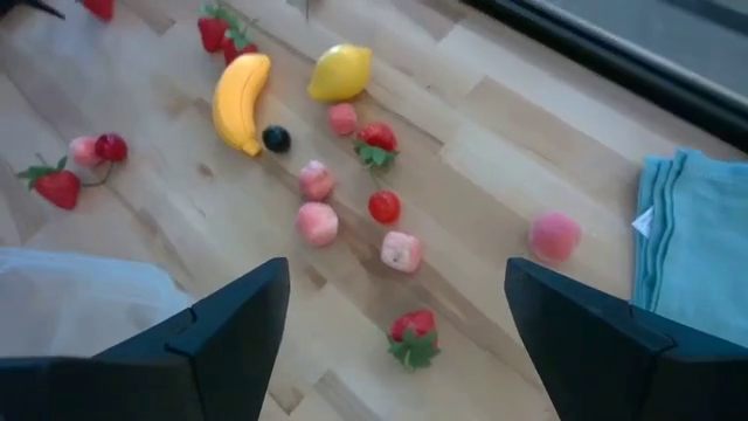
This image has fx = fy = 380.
Question: How much more forward travel do the fingers need to be level with the strawberry at (411, 335)? A rough figure will do.
Answer: 10 centimeters

Question: vertical offset, wrist-cam image, gripper line to the strawberry at (411, 335)
A rough figure will do.
Answer: down 11 centimeters

Question: Relative to the gripper, is the strawberry at (411, 335) on the left?
Answer: no

